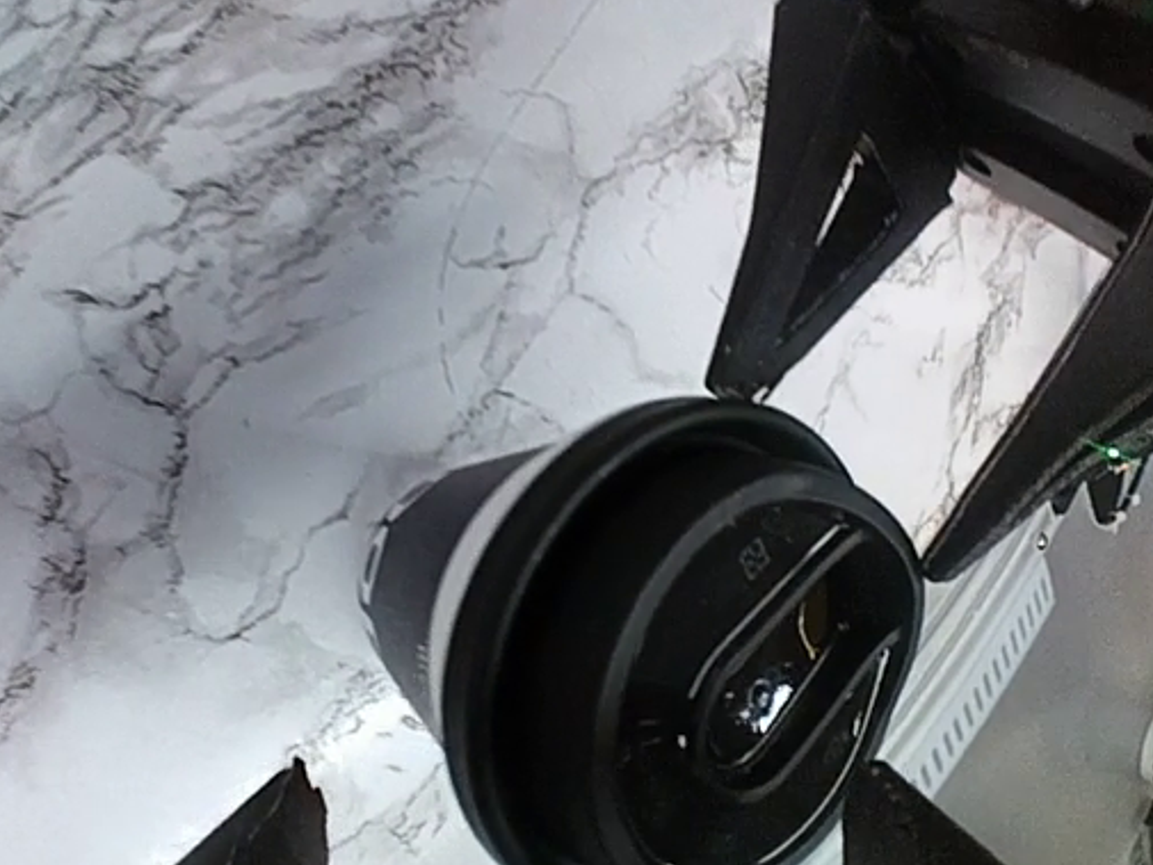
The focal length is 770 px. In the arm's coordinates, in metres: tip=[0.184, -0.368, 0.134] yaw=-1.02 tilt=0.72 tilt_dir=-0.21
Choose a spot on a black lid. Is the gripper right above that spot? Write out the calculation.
Black lid: pixel (690, 619)
Where the gripper would land: (583, 813)
Offset right in the picture ≈ 0.017 m
Offset up in the picture ≈ 0.025 m
Picture right, in the arm's axes = (cos(yaw), sin(yaw)) = (cos(-1.02), sin(-1.02)) = (0.523, -0.852)
Picture up, in the arm's axes = (-sin(yaw), cos(yaw)) = (0.852, 0.523)
Move = offset right × picture right + offset up × picture up = 0.017 × (0.523, -0.852) + 0.025 × (0.852, 0.523) = (0.030, -0.001) m
Target = tip + move = (0.184, -0.368) + (0.030, -0.001) = (0.214, -0.369) m
Length of the move = √(0.030² + (-0.001)²) = 0.030 m
Lined up (within 0.02 m)? 0.030 ≥ 0.02, so no
